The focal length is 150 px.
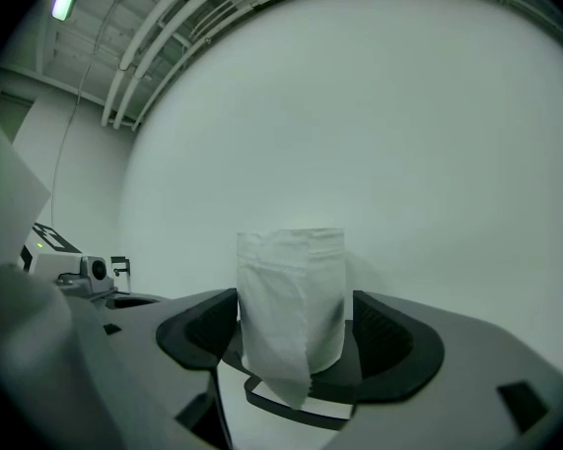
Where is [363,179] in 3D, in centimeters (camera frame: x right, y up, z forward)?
(9.4, 5.2, 15.3)

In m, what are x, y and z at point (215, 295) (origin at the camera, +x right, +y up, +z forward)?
(-0.037, -0.039, 0.076)

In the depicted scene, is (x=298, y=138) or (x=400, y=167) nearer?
(x=400, y=167)

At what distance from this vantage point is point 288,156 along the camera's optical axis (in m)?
0.203

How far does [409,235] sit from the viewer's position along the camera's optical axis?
0.410 feet

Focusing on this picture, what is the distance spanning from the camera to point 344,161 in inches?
6.48

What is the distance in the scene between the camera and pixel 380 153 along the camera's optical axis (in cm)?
14.4

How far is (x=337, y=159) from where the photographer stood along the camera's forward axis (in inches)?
6.65

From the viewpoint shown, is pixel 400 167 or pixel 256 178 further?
pixel 256 178

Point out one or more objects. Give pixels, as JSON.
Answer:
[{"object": "roll", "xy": [292, 302]}, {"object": "holder plate", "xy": [312, 418]}]

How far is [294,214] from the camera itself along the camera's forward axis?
19.0 cm

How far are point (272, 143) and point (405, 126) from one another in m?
0.193

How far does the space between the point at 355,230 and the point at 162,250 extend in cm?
48.5

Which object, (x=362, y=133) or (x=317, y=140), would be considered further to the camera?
(x=317, y=140)

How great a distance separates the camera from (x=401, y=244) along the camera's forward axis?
0.128 m

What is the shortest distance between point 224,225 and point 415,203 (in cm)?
27.5

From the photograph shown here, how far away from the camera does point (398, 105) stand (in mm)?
131

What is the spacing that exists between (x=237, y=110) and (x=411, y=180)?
35.6 centimetres
